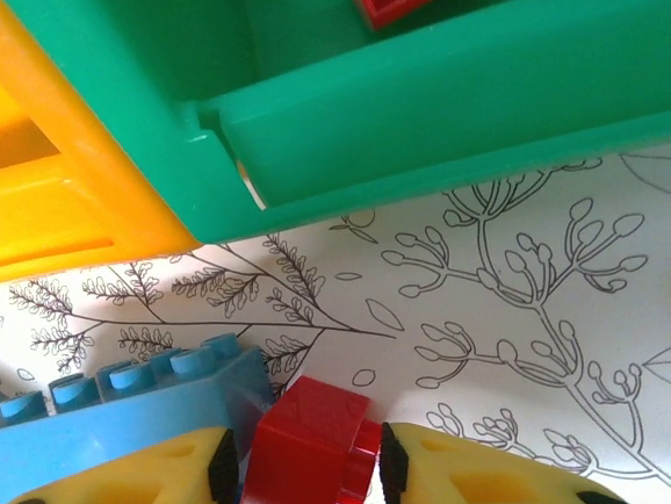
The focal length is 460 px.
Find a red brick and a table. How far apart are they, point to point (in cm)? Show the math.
Red brick: pixel (302, 453), depth ≈ 8.8 cm
Table: pixel (485, 321), depth ≈ 10.7 cm
Gap in the image plane ≈ 4.9 cm
Depth gap = 10.7 - 8.8 = 1.9 cm
Distance = √(gap in the image plane² + depth gap²) = √(4.9² + 1.9²) = 5.3 cm
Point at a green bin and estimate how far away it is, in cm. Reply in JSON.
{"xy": [416, 99], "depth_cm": 6.6}
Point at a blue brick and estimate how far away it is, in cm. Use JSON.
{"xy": [103, 418], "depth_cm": 10.1}
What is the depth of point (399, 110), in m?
0.07
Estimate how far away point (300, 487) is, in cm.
8.8
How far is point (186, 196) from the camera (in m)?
0.08
